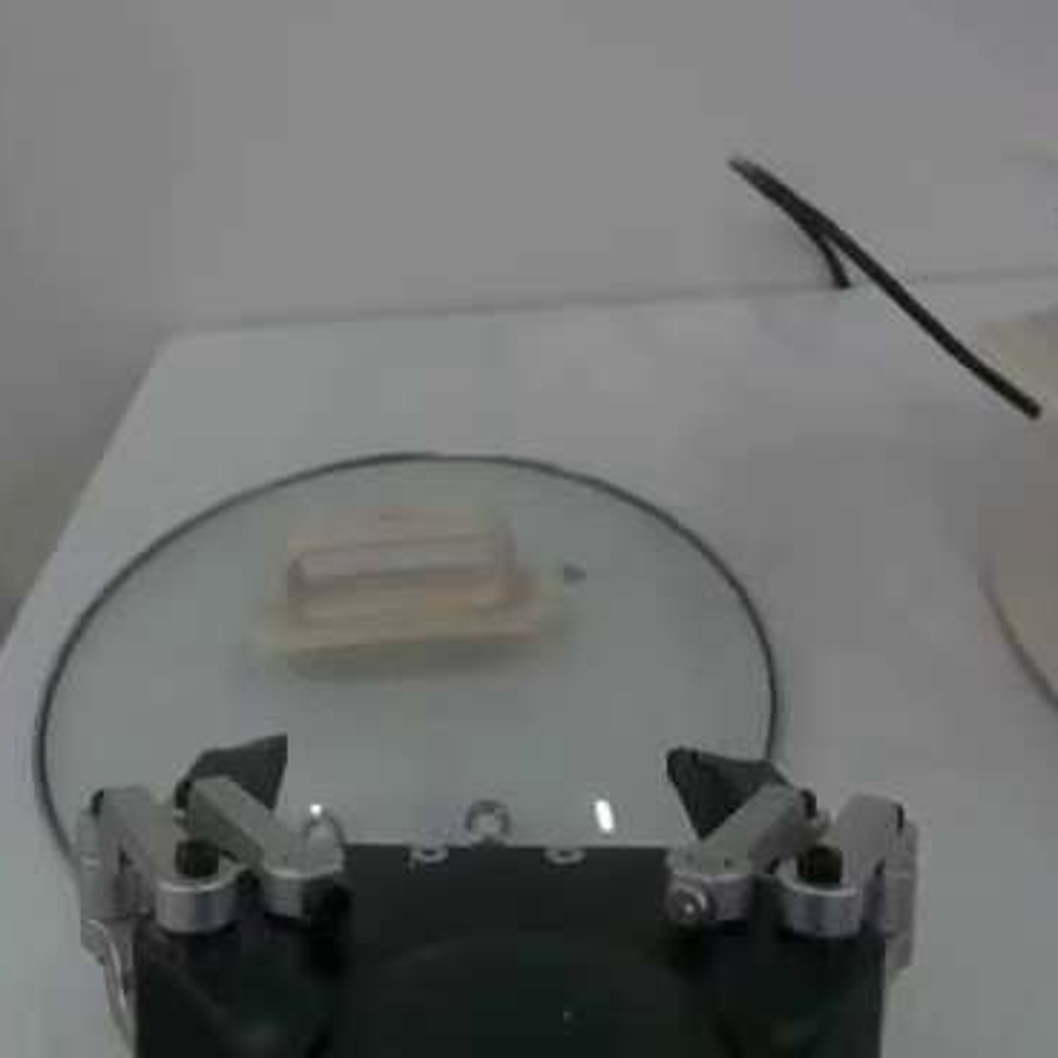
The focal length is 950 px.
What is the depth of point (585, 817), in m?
0.305
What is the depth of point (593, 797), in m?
0.311
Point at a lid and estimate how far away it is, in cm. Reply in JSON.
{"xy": [524, 725], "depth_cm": 33.7}
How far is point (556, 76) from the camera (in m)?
0.541
